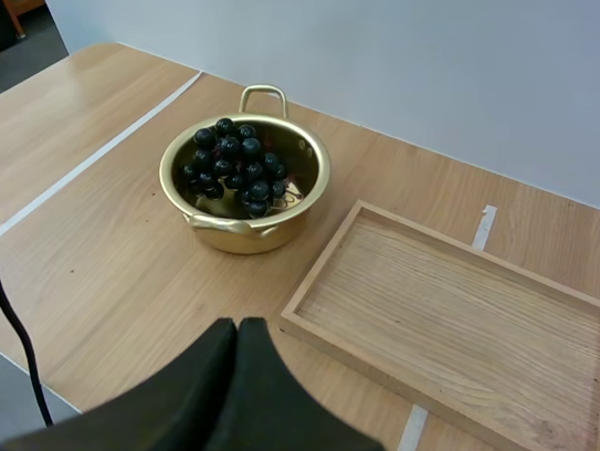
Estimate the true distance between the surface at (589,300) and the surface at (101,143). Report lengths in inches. ~22.1 inches
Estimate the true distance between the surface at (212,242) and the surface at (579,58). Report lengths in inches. ~15.2 inches
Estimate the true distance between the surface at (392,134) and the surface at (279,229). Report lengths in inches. ~9.8 inches
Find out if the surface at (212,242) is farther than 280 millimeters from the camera yep
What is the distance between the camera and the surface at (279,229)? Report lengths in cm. ~39.7 centimeters
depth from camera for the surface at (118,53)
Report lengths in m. ~0.680 meters
